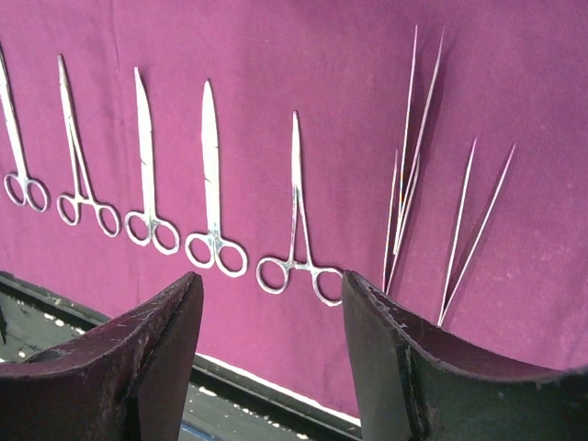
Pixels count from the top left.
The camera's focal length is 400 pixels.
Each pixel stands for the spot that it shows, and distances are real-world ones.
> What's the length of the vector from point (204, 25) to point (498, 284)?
8.7in.
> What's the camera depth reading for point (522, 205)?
7.9in.
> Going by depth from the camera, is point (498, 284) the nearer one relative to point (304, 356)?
Yep.
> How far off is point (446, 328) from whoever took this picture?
9.6in.
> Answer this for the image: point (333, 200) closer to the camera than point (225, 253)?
Yep.
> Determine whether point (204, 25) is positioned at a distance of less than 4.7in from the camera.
Nope.
